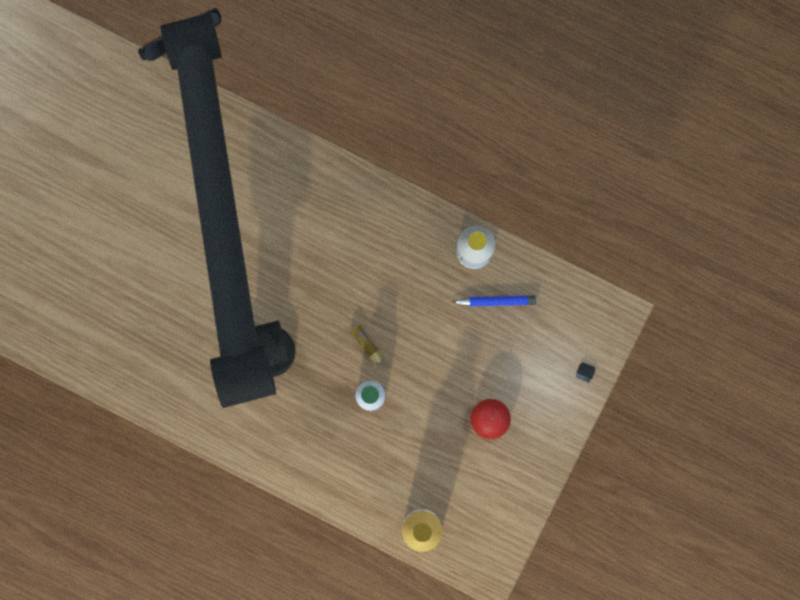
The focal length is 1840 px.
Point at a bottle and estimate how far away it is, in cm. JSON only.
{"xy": [475, 247], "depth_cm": 297.1}
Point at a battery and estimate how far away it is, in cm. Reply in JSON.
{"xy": [367, 345], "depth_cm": 309.1}
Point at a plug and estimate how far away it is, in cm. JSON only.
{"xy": [585, 372], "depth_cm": 309.7}
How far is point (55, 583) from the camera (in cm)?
392.2
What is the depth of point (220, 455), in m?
3.10
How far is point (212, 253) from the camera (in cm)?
245.5
